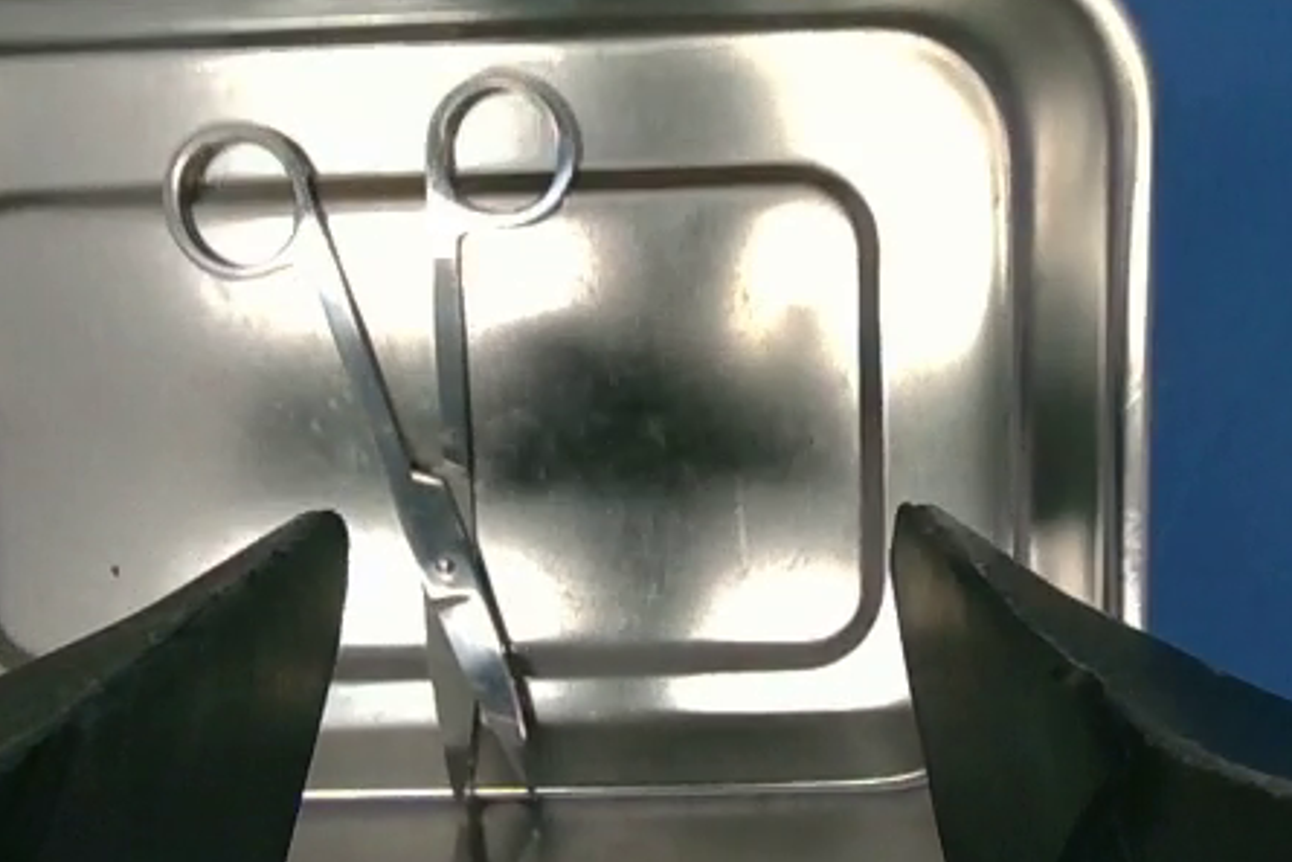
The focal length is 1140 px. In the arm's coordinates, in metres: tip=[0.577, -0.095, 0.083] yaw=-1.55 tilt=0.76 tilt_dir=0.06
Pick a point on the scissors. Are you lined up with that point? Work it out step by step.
Scissors: pixel (480, 692)
Going straight down, the gripper lands at: (646, 440)
Offset right in the image ≈ -0.031 m
Offset up in the image ≈ -0.049 m
Image right, in the arm's axes = (cos(yaw), sin(yaw)) = (cos(-1.55), sin(-1.55)) = (0.021, -1.000)
Image up, in the arm's axes = (-sin(yaw), cos(yaw)) = (1.000, 0.021)
Move = offset right · image right + offset up · image up = -0.031 · (0.021, -1.000) + (-0.049) · (1.000, 0.021) = (-0.050, 0.030) m
Target = tip + move = (0.577, -0.095) + (-0.050, 0.030) = (0.527, -0.065) m
Distance to move = √((-0.050)² + 0.030²) = 0.058 m
Lined up (within 0.02 m)? 0.058 ≥ 0.02, so no
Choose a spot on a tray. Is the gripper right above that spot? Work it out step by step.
Tray: pixel (834, 285)
Going straight down, the gripper lands at: (646, 440)
Offset right in the image ≈ 0.035 m
Offset up in the image ≈ 0.029 m
Image right, in the arm's axes = (cos(yaw), sin(yaw)) = (cos(-1.55), sin(-1.55)) = (0.021, -1.000)
Image up, in the arm's axes = (-sin(yaw), cos(yaw)) = (1.000, 0.021)
Move = offset right · image right + offset up · image up = 0.035 · (0.021, -1.000) + 0.029 · (1.000, 0.021) = (0.030, -0.034) m
Target = tip + move = (0.577, -0.095) + (0.030, -0.034) = (0.607, -0.129) m
Distance to move = √(0.030² + (-0.034)²) = 0.045 m
Lined up (within 0.02 m)? 0.045 ≥ 0.02, so no
